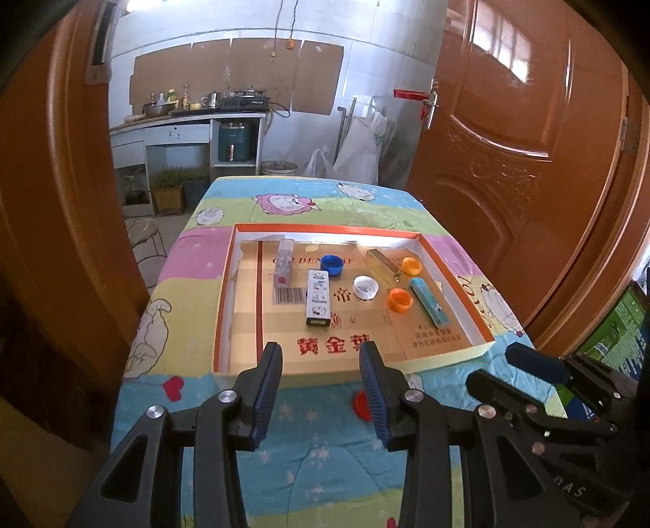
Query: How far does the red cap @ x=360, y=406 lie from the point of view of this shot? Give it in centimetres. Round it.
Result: 20 centimetres
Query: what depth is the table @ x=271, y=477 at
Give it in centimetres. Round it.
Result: 14 centimetres
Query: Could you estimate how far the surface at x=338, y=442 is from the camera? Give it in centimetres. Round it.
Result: 18 centimetres
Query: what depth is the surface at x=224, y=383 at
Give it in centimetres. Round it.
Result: 18 centimetres
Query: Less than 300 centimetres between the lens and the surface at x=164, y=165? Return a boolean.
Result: True
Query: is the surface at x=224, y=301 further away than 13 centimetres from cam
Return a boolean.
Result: True
